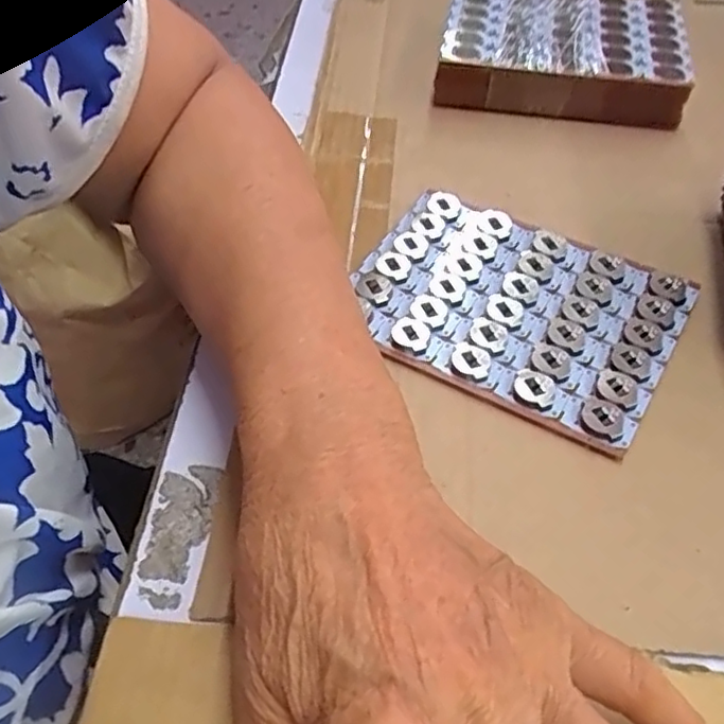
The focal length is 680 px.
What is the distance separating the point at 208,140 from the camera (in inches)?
11.81

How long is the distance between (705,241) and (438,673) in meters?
0.29

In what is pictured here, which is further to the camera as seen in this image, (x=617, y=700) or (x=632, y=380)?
(x=632, y=380)

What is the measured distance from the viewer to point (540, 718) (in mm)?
165

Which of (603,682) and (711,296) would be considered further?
(711,296)

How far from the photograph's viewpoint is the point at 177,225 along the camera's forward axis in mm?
285

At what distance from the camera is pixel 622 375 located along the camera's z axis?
0.29m

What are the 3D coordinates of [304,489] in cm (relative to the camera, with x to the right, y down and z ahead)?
(-1.6, 3.6, 18.7)

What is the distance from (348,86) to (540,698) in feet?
1.29

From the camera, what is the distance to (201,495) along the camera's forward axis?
263mm

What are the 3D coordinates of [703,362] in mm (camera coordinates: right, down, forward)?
(152, 0, 299)

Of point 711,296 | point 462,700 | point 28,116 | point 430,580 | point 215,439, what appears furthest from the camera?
point 711,296

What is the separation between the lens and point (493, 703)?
16.1cm

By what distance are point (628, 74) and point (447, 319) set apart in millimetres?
208

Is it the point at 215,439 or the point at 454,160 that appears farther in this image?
the point at 454,160

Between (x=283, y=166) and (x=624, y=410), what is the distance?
176mm

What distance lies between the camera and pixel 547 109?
0.42 m

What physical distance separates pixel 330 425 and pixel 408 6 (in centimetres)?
43.8

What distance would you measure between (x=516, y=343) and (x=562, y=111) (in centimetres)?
19.2

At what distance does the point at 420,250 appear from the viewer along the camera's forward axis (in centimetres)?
34.5

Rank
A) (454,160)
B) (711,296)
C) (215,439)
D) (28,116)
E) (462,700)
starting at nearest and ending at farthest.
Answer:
(462,700)
(28,116)
(215,439)
(711,296)
(454,160)

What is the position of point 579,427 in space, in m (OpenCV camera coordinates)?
(0.089, 0.027, 0.273)

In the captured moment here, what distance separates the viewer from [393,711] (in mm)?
154
